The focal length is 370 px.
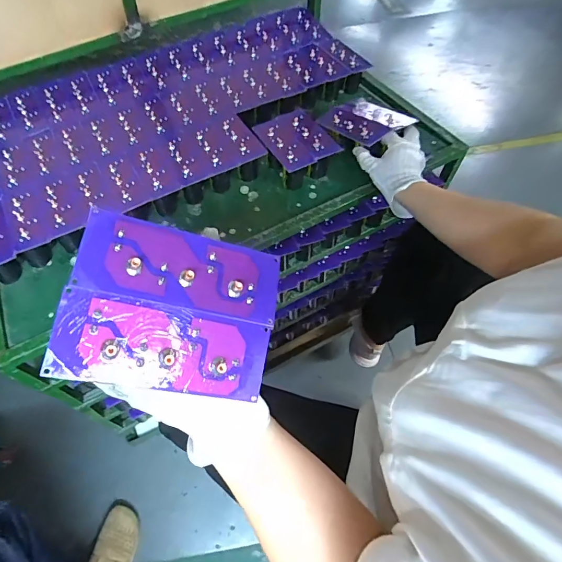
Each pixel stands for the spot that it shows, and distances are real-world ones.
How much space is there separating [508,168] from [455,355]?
1939 millimetres

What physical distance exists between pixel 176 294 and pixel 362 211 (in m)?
0.54

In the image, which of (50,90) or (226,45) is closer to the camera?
(50,90)

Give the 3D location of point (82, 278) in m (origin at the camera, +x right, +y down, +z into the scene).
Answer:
(-0.123, -0.002, 0.218)

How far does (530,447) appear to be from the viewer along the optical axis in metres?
0.20

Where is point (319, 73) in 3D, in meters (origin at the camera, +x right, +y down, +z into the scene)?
(0.077, -0.442, 0.773)

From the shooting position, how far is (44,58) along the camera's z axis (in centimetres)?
65.5

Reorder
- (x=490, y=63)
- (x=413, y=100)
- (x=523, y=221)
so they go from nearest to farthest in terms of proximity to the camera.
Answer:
1. (x=523, y=221)
2. (x=413, y=100)
3. (x=490, y=63)

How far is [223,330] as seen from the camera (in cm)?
25.5

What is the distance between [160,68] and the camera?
29.72 inches

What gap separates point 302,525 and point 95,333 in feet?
0.72

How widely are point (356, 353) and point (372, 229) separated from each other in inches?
16.66

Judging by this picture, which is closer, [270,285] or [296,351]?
[270,285]

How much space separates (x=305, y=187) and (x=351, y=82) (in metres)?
0.33

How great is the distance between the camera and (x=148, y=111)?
68.6cm

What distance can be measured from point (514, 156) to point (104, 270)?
6.848 feet

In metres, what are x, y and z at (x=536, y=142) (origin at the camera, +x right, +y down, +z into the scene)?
(1.200, -0.672, 1.877)

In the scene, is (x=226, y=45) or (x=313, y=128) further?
(x=226, y=45)

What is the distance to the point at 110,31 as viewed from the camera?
0.69 meters

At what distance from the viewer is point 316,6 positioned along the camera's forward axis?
3.096 feet

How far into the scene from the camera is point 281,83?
0.76m

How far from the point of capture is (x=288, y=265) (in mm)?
711

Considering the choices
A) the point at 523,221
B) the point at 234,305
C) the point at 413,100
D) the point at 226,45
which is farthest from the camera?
the point at 413,100
